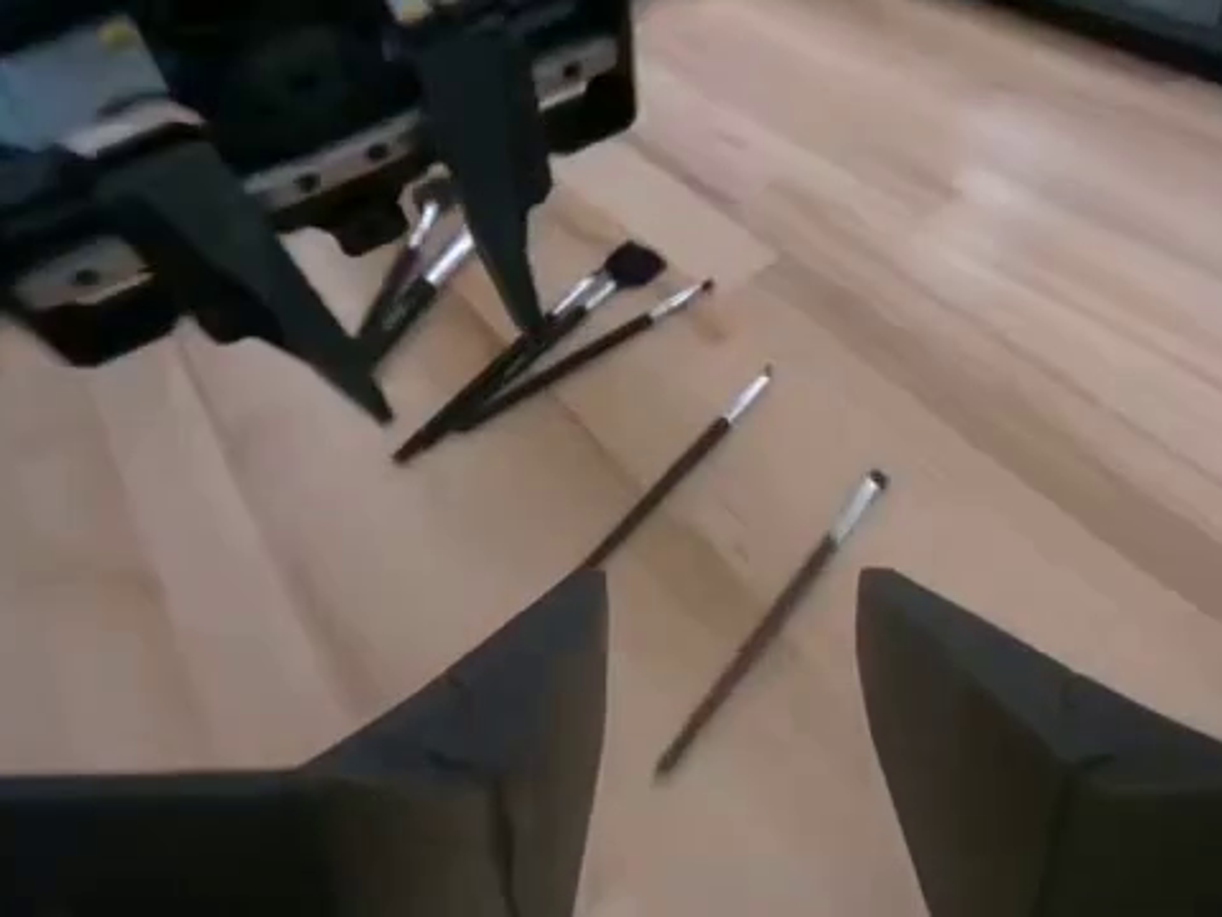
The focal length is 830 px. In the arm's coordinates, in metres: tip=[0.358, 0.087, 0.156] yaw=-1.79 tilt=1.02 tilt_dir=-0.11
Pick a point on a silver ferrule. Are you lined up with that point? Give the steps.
Silver ferrule: pixel (749, 396)
Where the gripper would land if lowered vertically: (800, 873)
Gap right in the picture ≈ -0.003 m
Gap up in the picture ≈ 0.190 m
Picture right, in the arm's axes = (cos(yaw), sin(yaw)) = (cos(-1.79), sin(-1.79)) = (-0.217, -0.976)
Picture up, in the arm's axes = (-sin(yaw), cos(yaw)) = (0.976, -0.217)
Move = gap right · picture right + gap up · picture up = -0.003 · (-0.217, -0.976) + 0.190 · (0.976, -0.217) = (0.186, -0.038) m
Goal = tip + move = (0.358, 0.087) + (0.186, -0.038) = (0.544, 0.049) m
Length of the move = √(0.186² + (-0.038)²) = 0.190 m
Lined up (within 0.02 m)? 0.190 ≥ 0.02, so no
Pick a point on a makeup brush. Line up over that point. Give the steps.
Makeup brush: pixel (642, 322)
Where the gripper would land if lowered vertically: (800, 873)
Gap right in the picture ≈ -0.051 m
Gap up in the picture ≈ 0.242 m
Picture right, in the arm's axes = (cos(yaw), sin(yaw)) = (cos(-1.79), sin(-1.79)) = (-0.217, -0.976)
Picture up, in the arm's axes = (-sin(yaw), cos(yaw)) = (0.976, -0.217)
Move = gap right · picture right + gap up · picture up = -0.051 · (-0.217, -0.976) + 0.242 · (0.976, -0.217) = (0.247, -0.003) m
Goal = tip + move = (0.358, 0.087) + (0.247, -0.003) = (0.605, 0.084) m
Length of the move = √(0.247² + (-0.003)²) = 0.247 m
Lined up before the move (within 0.02 m)? 0.247 ≥ 0.02, so no
